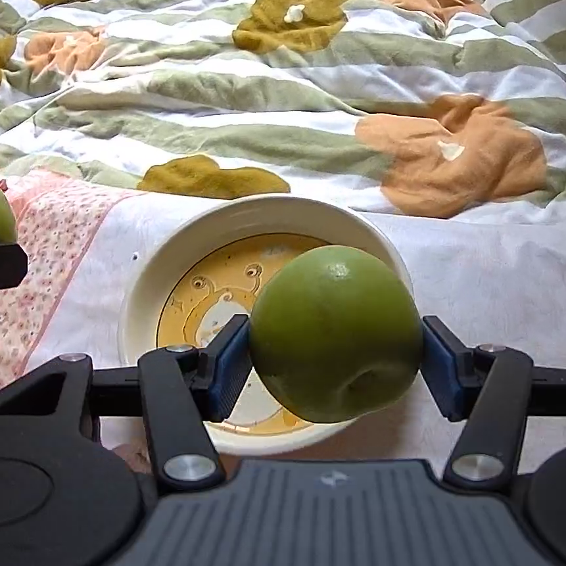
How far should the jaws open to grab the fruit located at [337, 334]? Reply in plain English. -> Edge to edge, the fruit located at [337, 334] spans 45 millimetres.
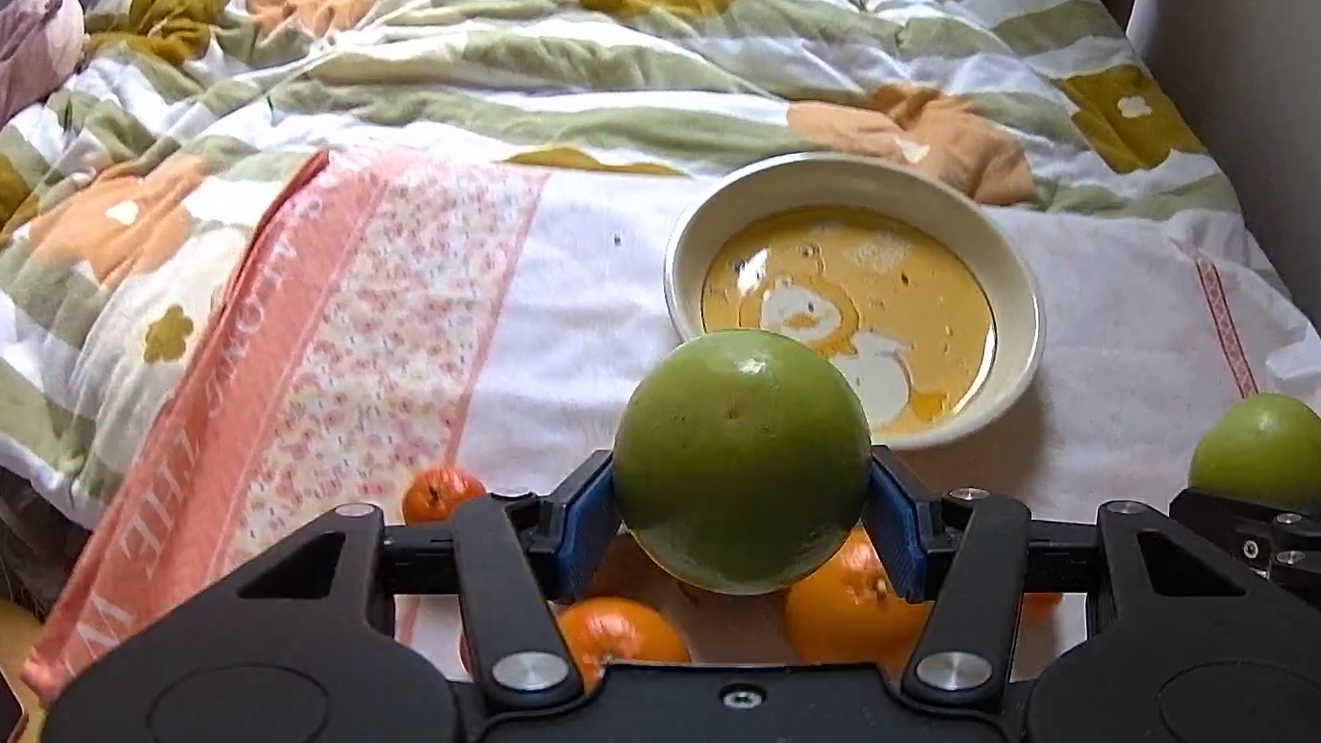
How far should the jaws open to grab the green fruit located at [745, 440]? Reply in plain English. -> Edge to edge, the green fruit located at [745, 440] spans 47 millimetres.
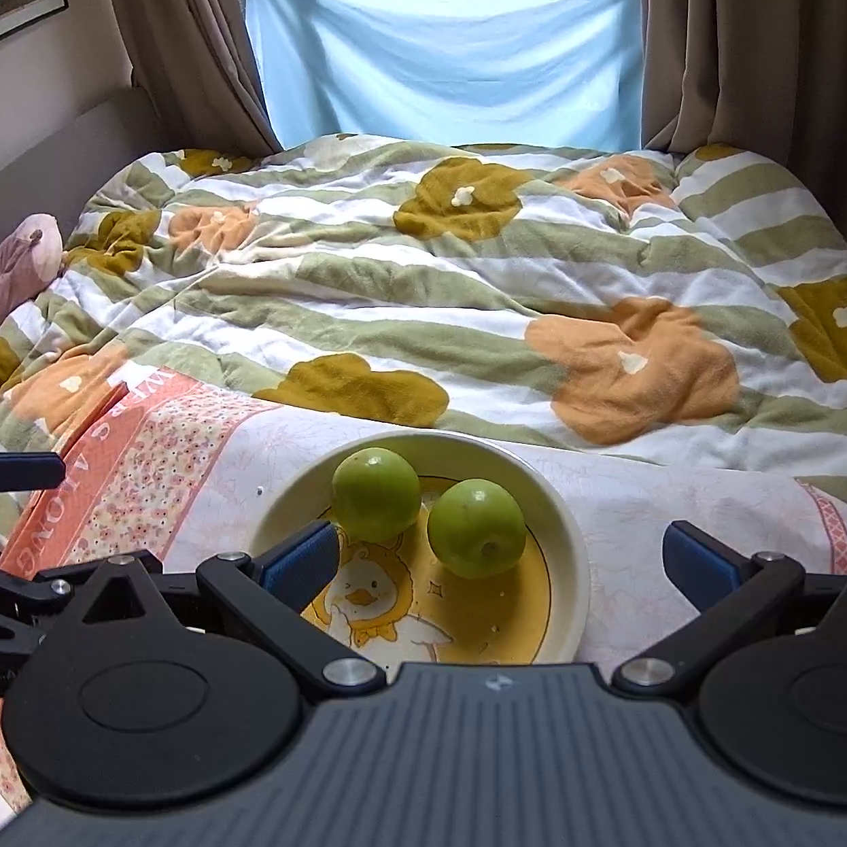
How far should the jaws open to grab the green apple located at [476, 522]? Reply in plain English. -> Edge to edge, the green apple located at [476, 522] spans 52 millimetres.
